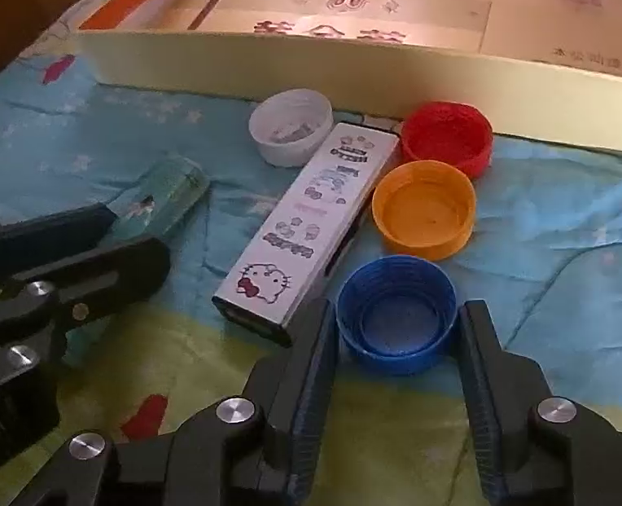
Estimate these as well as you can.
Need depth of the point at (321, 405) from the camera. 0.096 meters
The point at (479, 345) or the point at (594, 327): which one is farther away from the camera? the point at (594, 327)
What's the camera's distance to the point at (64, 196)? 0.190 meters
Depth of the point at (301, 415) from the viewer? 0.080 meters
Quick one: the point at (226, 454) nearer the lens than the point at (616, 195)? Yes or no? yes
What is the true 3D distance from the point at (321, 405) to the point at (64, 196)? 0.149 meters
How far is the point at (226, 454) from the point at (479, 345)? 0.053 meters
